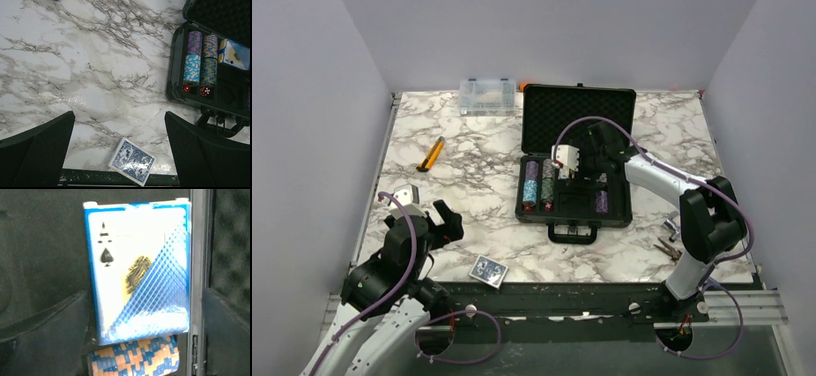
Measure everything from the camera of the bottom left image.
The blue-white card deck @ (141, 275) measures 7 cm across.
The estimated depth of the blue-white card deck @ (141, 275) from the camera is 15 cm.
